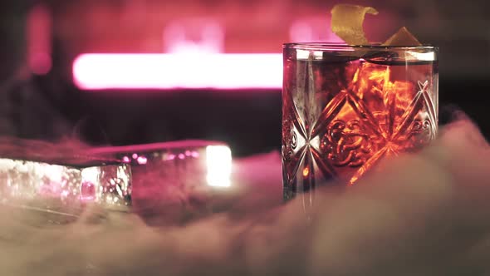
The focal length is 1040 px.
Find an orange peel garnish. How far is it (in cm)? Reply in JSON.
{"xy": [355, 30], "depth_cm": 55.5}
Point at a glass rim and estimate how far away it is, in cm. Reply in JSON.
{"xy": [359, 47], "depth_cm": 51.3}
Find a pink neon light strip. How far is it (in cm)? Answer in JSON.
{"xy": [178, 71], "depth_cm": 225.2}
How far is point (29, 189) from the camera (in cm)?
58.0
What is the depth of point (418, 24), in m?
2.375
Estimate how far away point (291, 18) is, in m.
2.473
